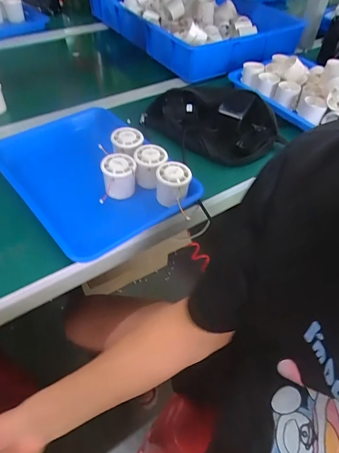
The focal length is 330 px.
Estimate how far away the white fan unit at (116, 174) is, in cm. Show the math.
Endpoints: (118, 153), (118, 200)
Real span ~ 7.9 cm
Span in pixels = 200 - 153 = 47 px
Depth = focal length * real span / span in pixels = 330 * 7.9 / 47 = 55.5 cm
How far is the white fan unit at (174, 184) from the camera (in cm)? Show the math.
Endpoints: (169, 161), (169, 207)
Real span ~ 7.8 cm
Span in pixels = 207 - 161 = 46 px
Depth = focal length * real span / span in pixels = 330 * 7.8 / 46 = 56.0 cm
